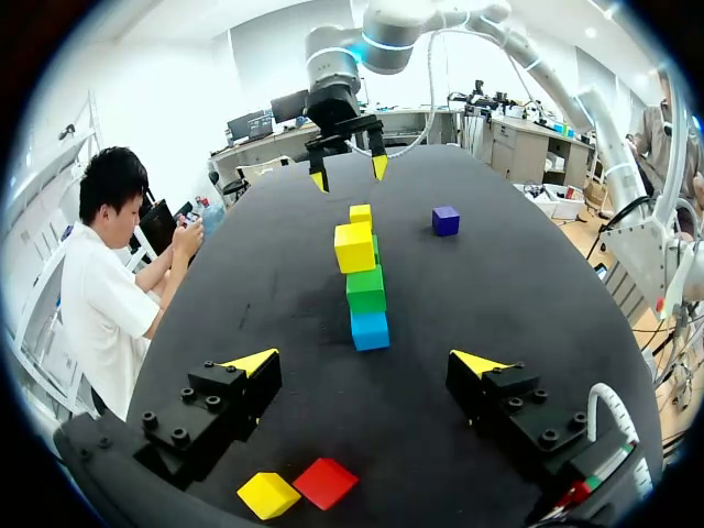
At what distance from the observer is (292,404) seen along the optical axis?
6.81 inches

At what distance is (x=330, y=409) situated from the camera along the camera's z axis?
0.550 ft

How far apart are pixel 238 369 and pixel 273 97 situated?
11.289 ft

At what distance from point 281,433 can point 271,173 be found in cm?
76.8

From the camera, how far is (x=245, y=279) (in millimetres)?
306

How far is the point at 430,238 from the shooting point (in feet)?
1.035

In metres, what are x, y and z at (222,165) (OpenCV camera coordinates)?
(-1.790, -1.324, 2.349)

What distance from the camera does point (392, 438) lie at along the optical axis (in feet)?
0.471

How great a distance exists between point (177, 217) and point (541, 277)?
239.2 centimetres

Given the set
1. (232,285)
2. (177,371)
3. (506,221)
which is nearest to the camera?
(177,371)

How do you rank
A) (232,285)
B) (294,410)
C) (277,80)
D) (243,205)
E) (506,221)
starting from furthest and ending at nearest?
(277,80), (243,205), (506,221), (232,285), (294,410)

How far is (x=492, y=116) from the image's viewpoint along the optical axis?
1.567 m

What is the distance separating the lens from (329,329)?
9.06 inches

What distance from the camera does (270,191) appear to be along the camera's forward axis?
1.824 ft

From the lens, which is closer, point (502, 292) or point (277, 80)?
point (502, 292)

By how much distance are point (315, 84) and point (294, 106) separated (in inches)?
105.66

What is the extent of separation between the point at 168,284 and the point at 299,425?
0.710 meters

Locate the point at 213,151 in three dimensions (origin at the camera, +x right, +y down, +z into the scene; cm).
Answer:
(-186.8, -148.0, 218.4)

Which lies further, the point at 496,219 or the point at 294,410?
the point at 496,219

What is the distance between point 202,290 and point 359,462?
0.322 metres

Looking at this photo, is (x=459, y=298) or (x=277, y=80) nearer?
(x=459, y=298)

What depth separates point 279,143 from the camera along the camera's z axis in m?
2.512

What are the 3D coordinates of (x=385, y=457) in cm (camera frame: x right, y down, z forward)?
(1.7, 14.3, 13.3)
